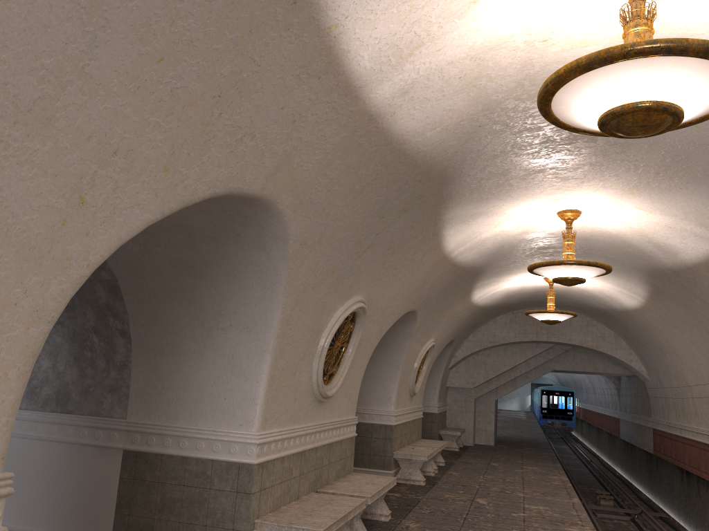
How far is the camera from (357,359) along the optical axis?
7.95m

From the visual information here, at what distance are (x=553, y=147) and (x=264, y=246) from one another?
2.91 m

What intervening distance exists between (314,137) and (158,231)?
1655 millimetres

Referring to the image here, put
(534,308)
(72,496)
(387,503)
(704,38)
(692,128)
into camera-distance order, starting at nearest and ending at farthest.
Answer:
(704,38) < (692,128) < (72,496) < (387,503) < (534,308)

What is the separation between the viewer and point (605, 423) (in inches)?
1006

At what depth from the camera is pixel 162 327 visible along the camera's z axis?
551cm

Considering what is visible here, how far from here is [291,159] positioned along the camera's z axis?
12.9ft

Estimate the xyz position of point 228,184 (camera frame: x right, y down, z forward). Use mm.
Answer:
(-734, -471, 3585)

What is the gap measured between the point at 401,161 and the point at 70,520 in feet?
14.2

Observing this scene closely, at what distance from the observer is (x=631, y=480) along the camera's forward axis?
65.8 feet

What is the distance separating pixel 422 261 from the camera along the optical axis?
7.92 meters

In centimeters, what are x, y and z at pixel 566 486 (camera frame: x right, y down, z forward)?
(402, 419, 1162)

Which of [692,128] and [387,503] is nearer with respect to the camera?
[692,128]

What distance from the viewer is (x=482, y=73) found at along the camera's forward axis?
13.9 ft

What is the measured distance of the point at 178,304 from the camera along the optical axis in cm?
538

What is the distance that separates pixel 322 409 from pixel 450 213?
2631mm

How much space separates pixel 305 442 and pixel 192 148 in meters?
4.08

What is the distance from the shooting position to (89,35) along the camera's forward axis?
229 cm

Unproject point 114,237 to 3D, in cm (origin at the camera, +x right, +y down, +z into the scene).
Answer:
(-117, -14, 298)

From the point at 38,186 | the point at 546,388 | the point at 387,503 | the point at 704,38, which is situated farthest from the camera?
the point at 546,388

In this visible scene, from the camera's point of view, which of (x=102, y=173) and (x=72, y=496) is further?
(x=72, y=496)

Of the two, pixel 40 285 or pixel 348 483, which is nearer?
pixel 40 285

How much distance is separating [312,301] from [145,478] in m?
2.14
